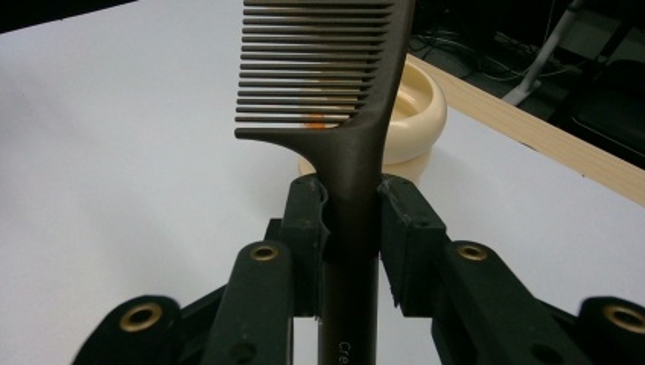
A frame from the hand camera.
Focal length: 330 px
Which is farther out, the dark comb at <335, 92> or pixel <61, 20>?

pixel <61, 20>

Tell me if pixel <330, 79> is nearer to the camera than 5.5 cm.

no

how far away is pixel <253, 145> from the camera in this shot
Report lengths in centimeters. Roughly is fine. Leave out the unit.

32

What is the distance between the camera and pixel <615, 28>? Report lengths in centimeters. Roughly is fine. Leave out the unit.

116

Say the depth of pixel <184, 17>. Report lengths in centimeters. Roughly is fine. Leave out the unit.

47

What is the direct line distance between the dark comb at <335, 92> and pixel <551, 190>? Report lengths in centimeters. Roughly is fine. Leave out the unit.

30

